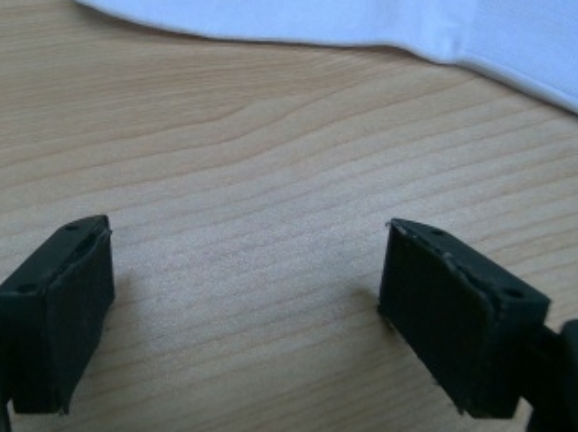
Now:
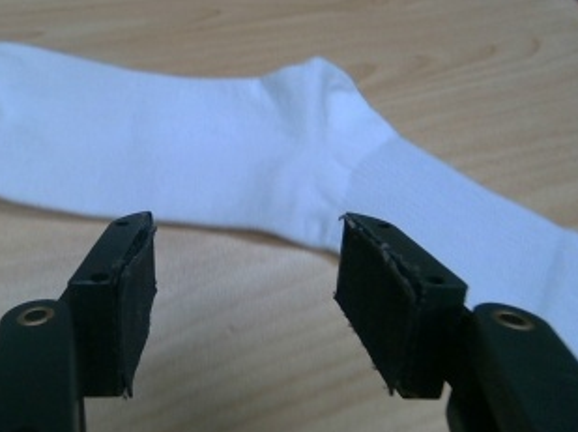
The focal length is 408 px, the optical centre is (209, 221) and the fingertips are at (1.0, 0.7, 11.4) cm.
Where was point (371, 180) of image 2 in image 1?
[500, 2]
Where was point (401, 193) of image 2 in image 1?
[537, 13]
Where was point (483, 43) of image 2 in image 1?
out of view
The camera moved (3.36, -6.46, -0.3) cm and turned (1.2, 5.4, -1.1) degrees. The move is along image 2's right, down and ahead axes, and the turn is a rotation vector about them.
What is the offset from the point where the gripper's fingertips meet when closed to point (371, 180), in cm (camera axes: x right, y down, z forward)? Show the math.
Match in image 1: (500, 2)
Lens distortion: small
Without the rotation = (500, 2) rotated by (-1.2, -5.4, 1.1) degrees = (447, 30)
Shift in y = 30 - 180 = -150 px
Pixels from centre = 30 - 221 = -191 px
Depth = (focal length * move down - pixels from centre * move ahead) / shift = (408 * (-6.46) - (-191) * (-0.3)) / (-150) = (-2635.68 - 57.3) / (-150) = -2692.98 / (-150) = 18.0 cm
Right of the camera = (x - centre x) * depth / focal length = (371 - 209) * 18.0 / 408 = 7.1 cm
Down from the camera = (y - centre y) * depth / focal length = (180 - 221) * 18.0 / 408 = -1.8 cm
From the fingertips = (right, down, depth) - fingertips = (7.1, -1.8, 18.0) - (1.0, 0.7, 11.4) = (6.1, -2.5, 6.6) cm
If I closed now, would that point be between the fingertips? no
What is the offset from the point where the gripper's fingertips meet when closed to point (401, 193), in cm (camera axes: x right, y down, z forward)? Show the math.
Match in image 1: (537, 13)
Lens distortion: small
Without the rotation = (537, 13) rotated by (-1.2, -5.4, 1.1) degrees = (479, 42)
Shift in y = 42 - 193 = -151 px
Pixels from centre = 42 - 221 = -179 px
Depth = (focal length * move down - pixels from centre * move ahead) / shift = (408 * (-6.46) - (-179) * (-0.3)) / (-151) = (-2635.68 - 53.7) / (-151) = -2689.38 / (-151) = 17.8 cm
Right of the camera = (x - centre x) * depth / focal length = (401 - 209) * 17.8 / 408 = 8.4 cm
Down from the camera = (y - centre y) * depth / focal length = (193 - 221) * 17.8 / 408 = -1.2 cm
From the fingertips = (right, down, depth) - fingertips = (8.4, -1.2, 17.8) - (1.0, 0.7, 11.4) = (7.4, -1.9, 6.4) cm
If I closed now, would that point be between the fingertips? no
